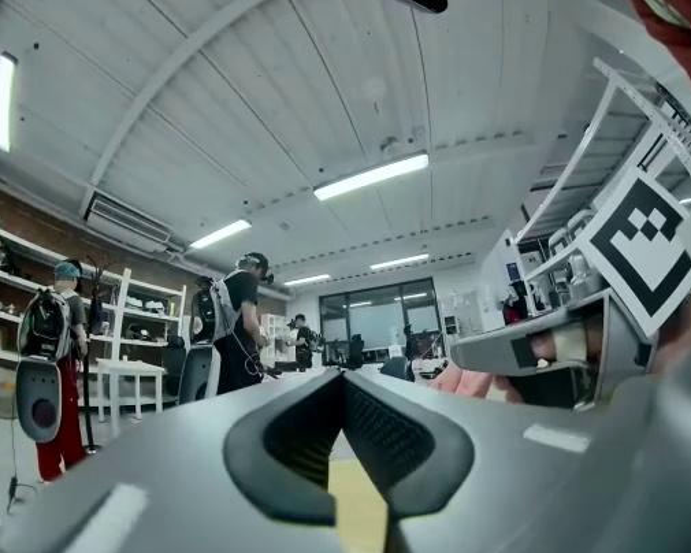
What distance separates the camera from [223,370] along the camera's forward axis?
3.650ft

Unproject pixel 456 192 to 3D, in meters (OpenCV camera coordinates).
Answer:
(1.656, -1.222, 2.741)

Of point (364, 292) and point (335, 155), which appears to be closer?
point (335, 155)

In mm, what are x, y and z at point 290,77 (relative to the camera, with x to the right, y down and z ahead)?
(-403, -1544, 1166)

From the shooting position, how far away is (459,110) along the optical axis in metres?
1.555

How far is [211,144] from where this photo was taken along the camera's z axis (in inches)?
60.70

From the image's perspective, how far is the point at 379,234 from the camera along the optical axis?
3.617m

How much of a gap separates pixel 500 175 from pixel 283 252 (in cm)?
377.0

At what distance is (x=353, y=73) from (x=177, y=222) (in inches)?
115.81

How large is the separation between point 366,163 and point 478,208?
2.323 m

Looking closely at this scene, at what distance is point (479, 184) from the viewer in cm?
259.8

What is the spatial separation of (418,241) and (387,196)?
1.409 metres

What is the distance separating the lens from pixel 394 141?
1.891m

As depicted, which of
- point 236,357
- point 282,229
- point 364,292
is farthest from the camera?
point 364,292

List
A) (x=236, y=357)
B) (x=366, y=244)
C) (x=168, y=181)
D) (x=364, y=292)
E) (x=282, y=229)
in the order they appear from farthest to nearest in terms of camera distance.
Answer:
(x=364, y=292), (x=366, y=244), (x=282, y=229), (x=168, y=181), (x=236, y=357)

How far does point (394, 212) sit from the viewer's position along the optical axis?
306.0 cm

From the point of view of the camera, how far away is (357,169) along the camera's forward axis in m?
2.190

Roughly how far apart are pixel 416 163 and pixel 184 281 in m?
4.197

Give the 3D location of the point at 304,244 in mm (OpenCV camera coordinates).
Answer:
(-721, -566, 3558)

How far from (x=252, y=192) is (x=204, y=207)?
2.432 feet

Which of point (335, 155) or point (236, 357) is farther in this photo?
point (335, 155)

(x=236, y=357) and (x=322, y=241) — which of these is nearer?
(x=236, y=357)

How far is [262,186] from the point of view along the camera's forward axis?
2.203 metres
